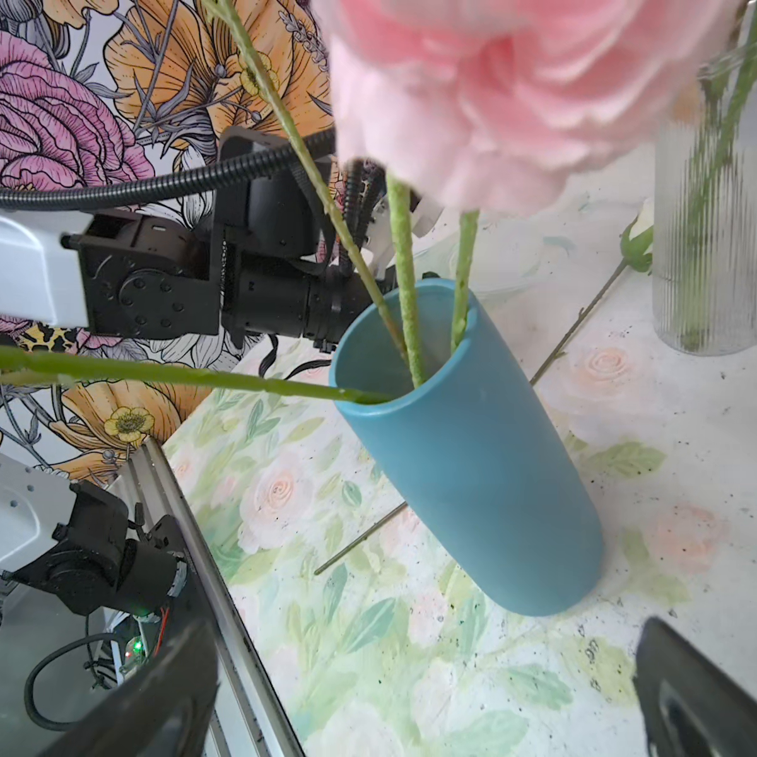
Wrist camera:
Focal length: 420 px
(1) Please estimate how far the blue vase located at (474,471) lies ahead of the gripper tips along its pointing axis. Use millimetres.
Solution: Roughly 85 millimetres
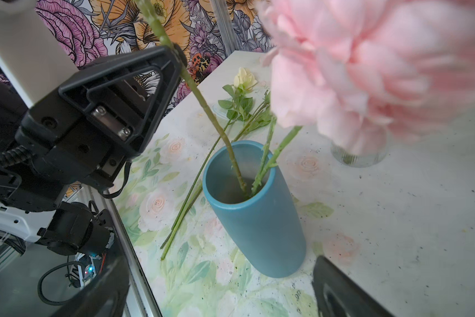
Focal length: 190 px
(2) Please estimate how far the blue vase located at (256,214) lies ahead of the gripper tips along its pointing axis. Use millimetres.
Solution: Roughly 60 millimetres
